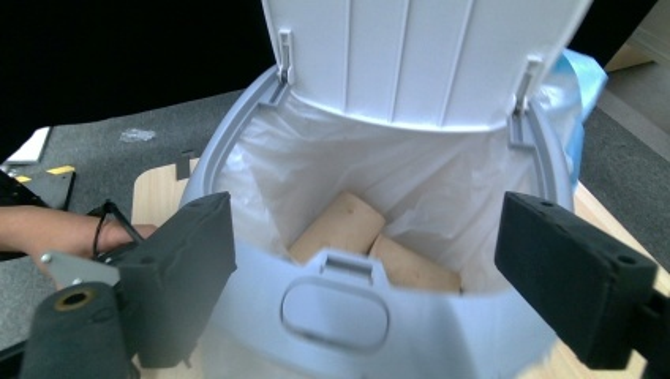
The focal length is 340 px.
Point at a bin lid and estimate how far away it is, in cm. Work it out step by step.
Location: (427, 65)
Edges: (280, 66), (550, 66)
Size in pixels = 550 - 280 = 270 px
True size ~ 16.0 cm
Depth = focal length * true size / size in pixels = 340 * 16.0 / 270 = 20.1 cm
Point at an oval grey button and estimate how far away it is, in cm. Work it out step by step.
Location: (335, 315)
Edges: (284, 304), (387, 325)
Size in pixels = sqrt((387 - 284)**2 + (325 - 304)**2) = 105 px
True size ~ 4.0 cm
Depth = focal length * true size / size in pixels = 340 * 4.0 / 105 = 13.0 cm
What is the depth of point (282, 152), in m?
0.245
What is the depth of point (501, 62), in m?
0.192
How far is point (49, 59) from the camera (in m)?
1.112
